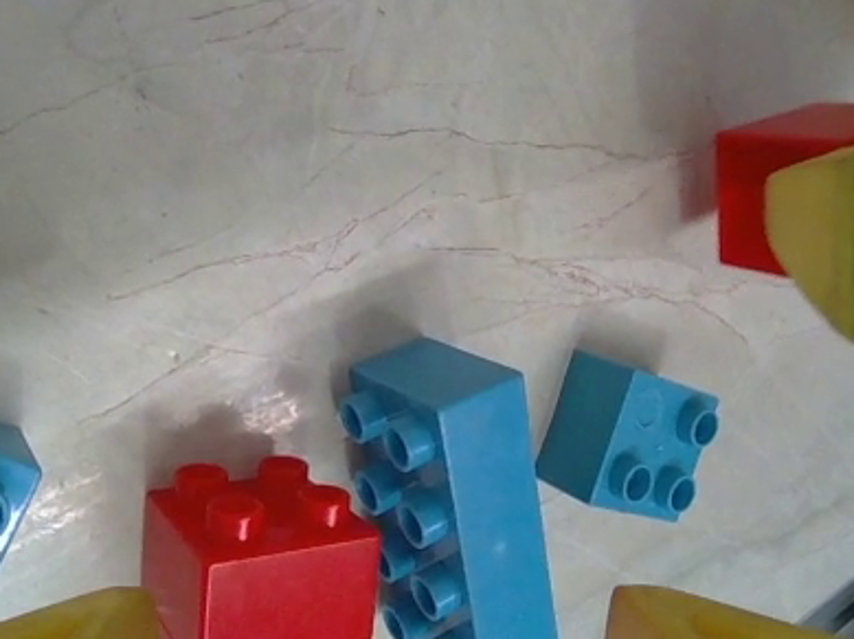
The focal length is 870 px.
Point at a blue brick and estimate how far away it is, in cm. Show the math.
Pixel: (633, 431)
Edges: (554, 416), (697, 464)
Apparent size = √((697 − 554)² + (464 − 416)²) = 151 px
True size ≈ 3.6 cm
Depth = focal length × true size / apparent size = 870 × 3.6 / 151 = 20.7 cm
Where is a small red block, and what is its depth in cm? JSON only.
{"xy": [262, 563], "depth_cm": 13.4}
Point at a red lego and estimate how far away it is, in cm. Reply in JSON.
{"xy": [754, 150], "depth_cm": 18.7}
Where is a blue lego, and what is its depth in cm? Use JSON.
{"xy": [446, 486], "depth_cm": 15.2}
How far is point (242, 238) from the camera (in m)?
0.156
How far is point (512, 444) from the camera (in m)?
0.156
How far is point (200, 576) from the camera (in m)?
0.130
